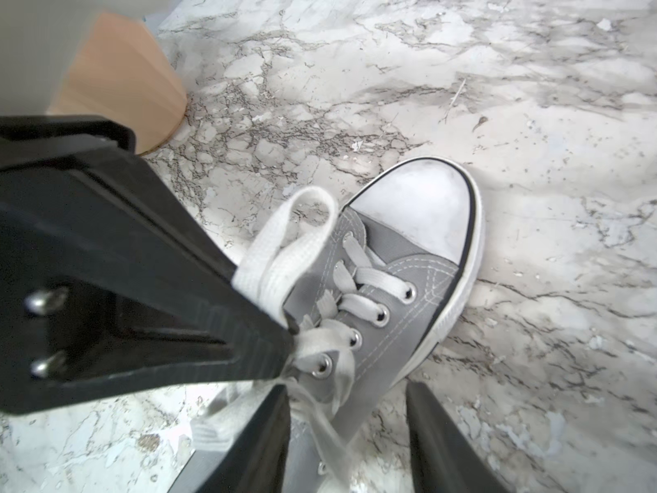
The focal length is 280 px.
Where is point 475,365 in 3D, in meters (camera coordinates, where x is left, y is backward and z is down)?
(-0.079, -0.144, 0.059)

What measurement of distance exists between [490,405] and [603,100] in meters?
0.201

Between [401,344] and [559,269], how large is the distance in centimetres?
10.3

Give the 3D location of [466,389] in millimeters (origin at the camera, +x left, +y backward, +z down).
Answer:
(-72, -141, 69)

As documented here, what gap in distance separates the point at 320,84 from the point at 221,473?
0.963 feet

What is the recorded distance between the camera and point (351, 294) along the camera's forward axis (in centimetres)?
12.9

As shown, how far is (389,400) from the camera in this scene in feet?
0.494

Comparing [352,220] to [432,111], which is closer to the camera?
[352,220]

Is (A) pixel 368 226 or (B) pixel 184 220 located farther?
(A) pixel 368 226

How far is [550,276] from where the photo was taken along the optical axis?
0.148m

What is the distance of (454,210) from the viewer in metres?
0.137

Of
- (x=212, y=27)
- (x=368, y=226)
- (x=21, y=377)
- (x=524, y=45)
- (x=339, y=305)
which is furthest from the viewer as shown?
(x=212, y=27)

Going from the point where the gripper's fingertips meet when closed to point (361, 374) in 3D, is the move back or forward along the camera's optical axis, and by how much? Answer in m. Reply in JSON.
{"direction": "forward", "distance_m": 0.023}

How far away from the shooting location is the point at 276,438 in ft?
0.255

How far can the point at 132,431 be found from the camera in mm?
195

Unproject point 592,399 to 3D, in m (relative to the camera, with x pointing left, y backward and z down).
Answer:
(-0.124, -0.123, 0.067)

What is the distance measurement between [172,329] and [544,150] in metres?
0.228

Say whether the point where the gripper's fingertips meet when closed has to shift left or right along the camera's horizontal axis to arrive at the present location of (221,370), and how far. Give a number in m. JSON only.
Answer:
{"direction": "left", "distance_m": 0.038}

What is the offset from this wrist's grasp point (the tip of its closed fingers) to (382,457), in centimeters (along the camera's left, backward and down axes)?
(-2.3, -4.6, 5.1)

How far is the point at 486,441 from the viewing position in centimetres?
13.0

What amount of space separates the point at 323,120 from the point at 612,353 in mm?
247

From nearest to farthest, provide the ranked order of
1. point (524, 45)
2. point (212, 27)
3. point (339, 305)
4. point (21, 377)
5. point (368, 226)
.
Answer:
1. point (21, 377)
2. point (339, 305)
3. point (368, 226)
4. point (524, 45)
5. point (212, 27)

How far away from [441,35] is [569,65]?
0.357 feet

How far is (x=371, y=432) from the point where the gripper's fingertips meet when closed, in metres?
0.069

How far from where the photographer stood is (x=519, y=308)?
0.147 metres

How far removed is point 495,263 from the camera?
0.524 feet

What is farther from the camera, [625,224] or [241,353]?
[625,224]
